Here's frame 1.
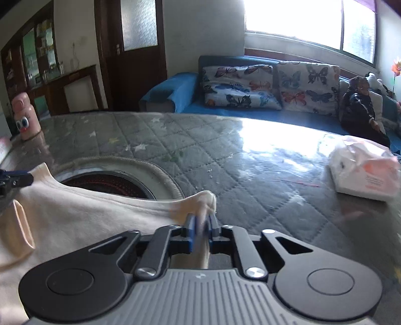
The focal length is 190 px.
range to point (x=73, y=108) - 79.2 inches
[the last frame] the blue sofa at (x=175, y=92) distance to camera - 40.8 inches
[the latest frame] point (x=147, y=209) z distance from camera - 6.6 inches
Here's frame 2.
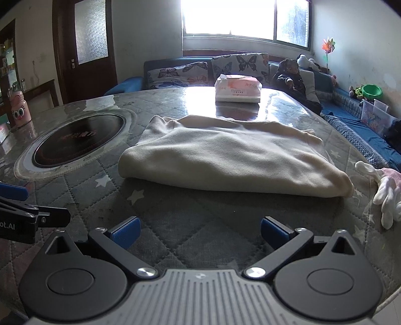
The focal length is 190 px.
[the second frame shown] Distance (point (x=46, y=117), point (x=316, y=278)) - 31.4 inches
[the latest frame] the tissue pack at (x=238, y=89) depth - 17.2 inches
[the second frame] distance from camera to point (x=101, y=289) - 1.7 inches
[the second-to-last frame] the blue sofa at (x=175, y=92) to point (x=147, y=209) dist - 40.0 inches
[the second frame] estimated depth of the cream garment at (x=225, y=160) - 8.1 inches
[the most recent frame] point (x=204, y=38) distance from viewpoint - 80.7 inches
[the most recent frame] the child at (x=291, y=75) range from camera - 60.5 inches
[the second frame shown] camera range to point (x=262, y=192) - 7.4 inches
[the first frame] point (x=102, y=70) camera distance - 69.9 inches
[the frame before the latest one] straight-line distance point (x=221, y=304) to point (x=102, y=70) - 96.7 inches
